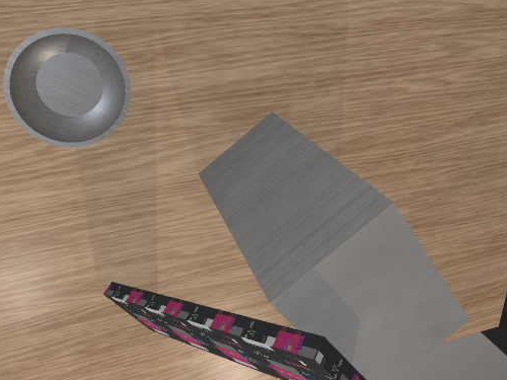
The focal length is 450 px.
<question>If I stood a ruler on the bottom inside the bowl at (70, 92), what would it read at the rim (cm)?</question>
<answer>2</answer>
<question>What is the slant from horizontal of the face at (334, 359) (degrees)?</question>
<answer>36</answer>
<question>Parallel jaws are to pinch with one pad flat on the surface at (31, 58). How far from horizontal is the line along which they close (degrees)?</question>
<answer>48</answer>
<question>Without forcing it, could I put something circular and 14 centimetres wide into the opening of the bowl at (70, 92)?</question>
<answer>No</answer>
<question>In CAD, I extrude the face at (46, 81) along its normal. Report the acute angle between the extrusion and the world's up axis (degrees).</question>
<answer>0</answer>
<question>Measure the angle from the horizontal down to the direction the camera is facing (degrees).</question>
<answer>58</answer>
